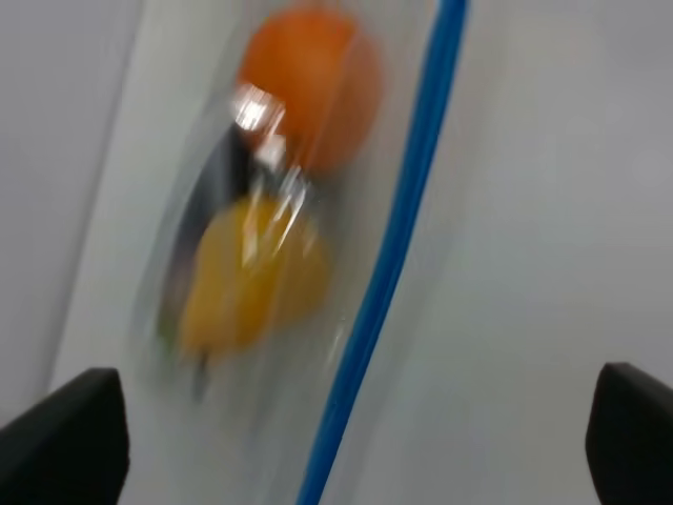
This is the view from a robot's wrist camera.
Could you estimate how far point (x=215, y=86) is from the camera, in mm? ~389 mm
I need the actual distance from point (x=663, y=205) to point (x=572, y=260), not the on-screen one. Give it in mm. ~41 mm
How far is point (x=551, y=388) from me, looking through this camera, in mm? ~268 mm
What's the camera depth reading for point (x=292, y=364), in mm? ~347 mm
